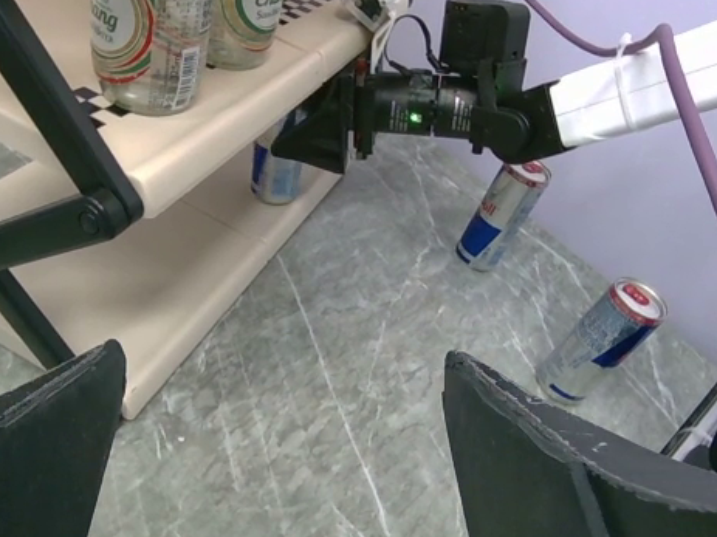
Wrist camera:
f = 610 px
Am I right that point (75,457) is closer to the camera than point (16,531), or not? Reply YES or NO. NO.
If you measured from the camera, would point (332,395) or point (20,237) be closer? Closer: point (20,237)
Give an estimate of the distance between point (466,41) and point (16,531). 51.2 centimeters or so.
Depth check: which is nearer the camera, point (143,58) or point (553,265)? Point (143,58) is closer to the camera.
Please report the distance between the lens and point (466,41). I'd estimate 52.4 centimeters.
